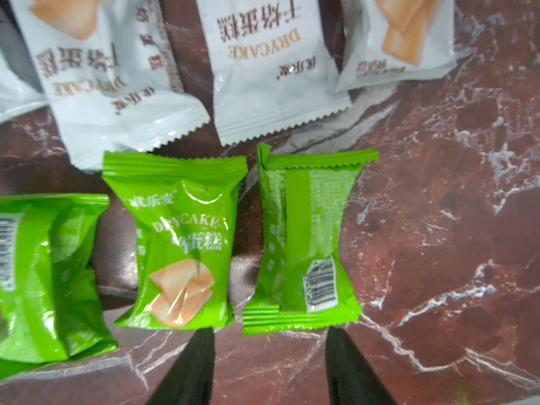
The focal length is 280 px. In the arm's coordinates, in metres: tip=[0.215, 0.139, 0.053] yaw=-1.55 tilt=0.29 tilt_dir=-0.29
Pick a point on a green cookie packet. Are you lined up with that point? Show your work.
Green cookie packet: at (304, 295)
Where the gripper would land: (265, 298)
Gap right in the image ≈ 0.017 m
Gap up in the image ≈ 0.003 m
Image right, in the arm's axes = (cos(yaw), sin(yaw)) = (cos(-1.55), sin(-1.55)) = (0.021, -1.000)
Image up, in the arm's axes = (-sin(yaw), cos(yaw)) = (1.000, 0.021)
Move = gap right · image right + gap up · image up = 0.017 · (0.021, -1.000) + 0.003 · (1.000, 0.021) = (0.003, -0.017) m
Goal = tip + move = (0.215, 0.139) + (0.003, -0.017) = (0.218, 0.122) m
Distance to move = √(0.003² + (-0.017)²) = 0.017 m
Lined up (within 0.02 m)? 0.017 < 0.02, so yes
